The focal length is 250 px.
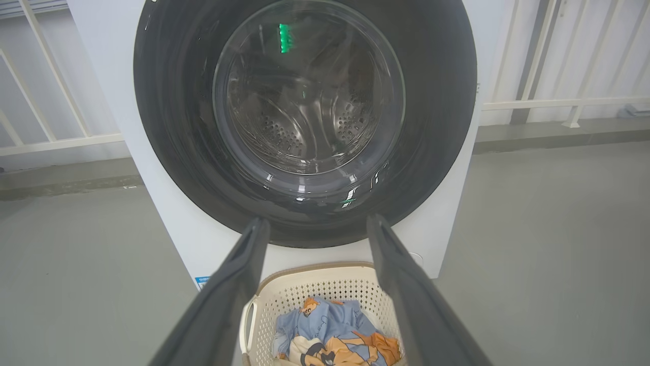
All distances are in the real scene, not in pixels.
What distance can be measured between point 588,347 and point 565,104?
1.29 m

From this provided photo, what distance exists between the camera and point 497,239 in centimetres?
74.0

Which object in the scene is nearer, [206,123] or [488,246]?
[206,123]

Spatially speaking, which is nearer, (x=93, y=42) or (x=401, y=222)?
(x=93, y=42)

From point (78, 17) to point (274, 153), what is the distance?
1.030 feet

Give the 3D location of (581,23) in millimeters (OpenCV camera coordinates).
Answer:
(1100, -664, 1009)

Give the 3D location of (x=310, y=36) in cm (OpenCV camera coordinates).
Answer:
(-2.0, -20.5, 36.3)

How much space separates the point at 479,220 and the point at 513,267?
197 mm

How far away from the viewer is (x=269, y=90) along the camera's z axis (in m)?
0.41

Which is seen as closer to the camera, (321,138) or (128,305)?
(321,138)

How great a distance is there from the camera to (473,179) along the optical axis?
104.1 centimetres

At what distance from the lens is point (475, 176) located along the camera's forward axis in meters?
1.07

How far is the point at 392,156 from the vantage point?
434 millimetres

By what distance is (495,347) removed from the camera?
1.593ft

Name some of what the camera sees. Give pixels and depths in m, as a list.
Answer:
- door (178, 152): 0.370 m

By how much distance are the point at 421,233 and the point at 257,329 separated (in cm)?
37.0

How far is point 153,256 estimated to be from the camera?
2.464 feet

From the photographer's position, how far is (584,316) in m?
0.52
